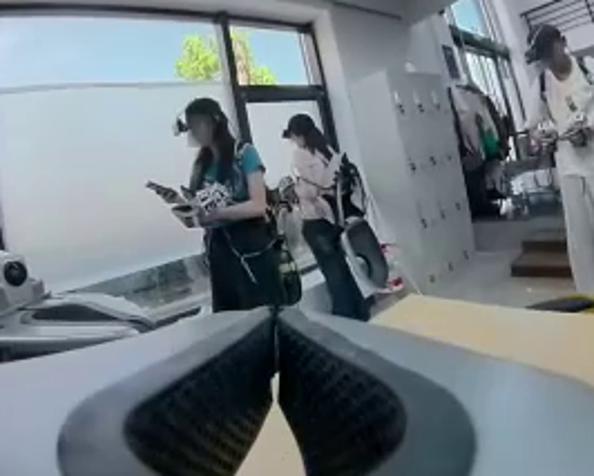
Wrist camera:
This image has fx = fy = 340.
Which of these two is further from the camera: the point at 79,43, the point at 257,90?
the point at 257,90

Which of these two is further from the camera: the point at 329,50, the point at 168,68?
the point at 329,50

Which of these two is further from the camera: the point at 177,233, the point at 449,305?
the point at 177,233

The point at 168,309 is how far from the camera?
about 225 centimetres

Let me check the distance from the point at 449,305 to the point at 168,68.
about 221 centimetres

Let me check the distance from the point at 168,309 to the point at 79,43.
about 186 centimetres

